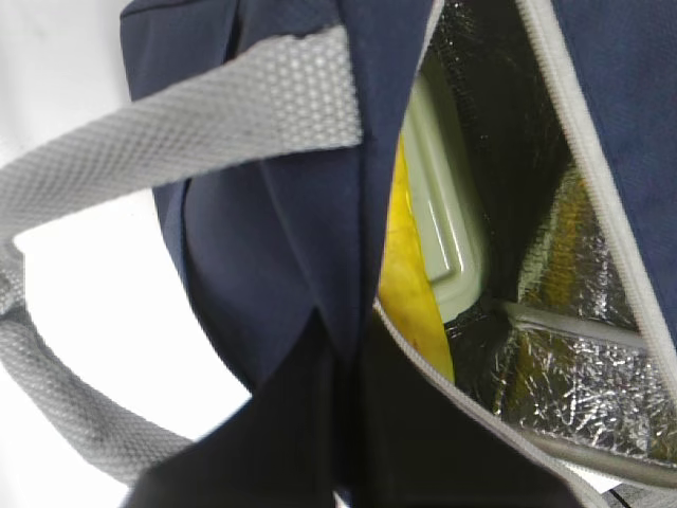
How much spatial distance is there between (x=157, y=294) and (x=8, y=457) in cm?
11.6

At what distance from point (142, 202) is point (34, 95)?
7.1 cm

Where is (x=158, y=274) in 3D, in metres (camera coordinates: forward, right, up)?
(0.283, -0.098, -0.020)

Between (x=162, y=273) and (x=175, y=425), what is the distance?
89 millimetres

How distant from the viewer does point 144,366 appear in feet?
0.946

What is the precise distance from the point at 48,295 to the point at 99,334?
3.3 cm

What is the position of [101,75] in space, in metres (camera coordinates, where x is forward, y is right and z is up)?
(0.263, -0.119, 0.081)

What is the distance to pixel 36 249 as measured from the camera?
268 mm

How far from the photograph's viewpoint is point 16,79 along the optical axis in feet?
0.837

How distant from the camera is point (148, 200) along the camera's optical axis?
0.908ft

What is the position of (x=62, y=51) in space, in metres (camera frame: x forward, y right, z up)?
(0.258, -0.135, 0.091)

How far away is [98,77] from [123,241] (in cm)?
8.4

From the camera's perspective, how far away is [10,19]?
0.823 feet

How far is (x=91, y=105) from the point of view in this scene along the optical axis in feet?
0.866

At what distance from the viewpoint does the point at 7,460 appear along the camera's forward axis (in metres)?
0.279

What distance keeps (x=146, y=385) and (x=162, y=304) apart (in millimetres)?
47

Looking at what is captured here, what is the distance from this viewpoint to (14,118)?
25.7 centimetres

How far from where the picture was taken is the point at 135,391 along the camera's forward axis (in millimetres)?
289
